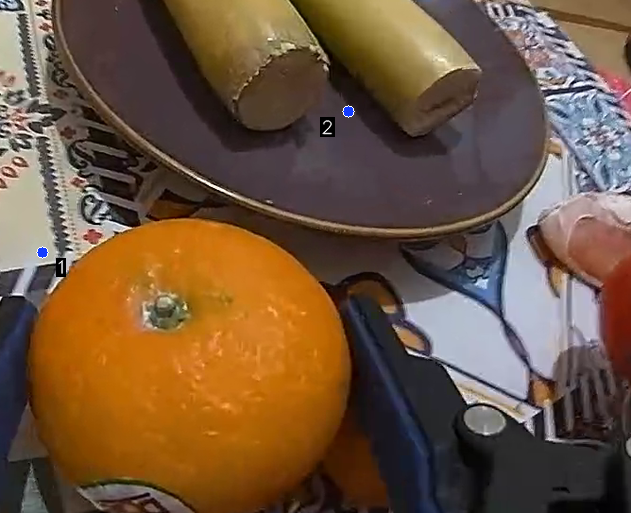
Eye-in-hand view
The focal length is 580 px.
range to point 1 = 14.6 cm
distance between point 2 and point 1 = 11.6 cm
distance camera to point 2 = 20.5 cm
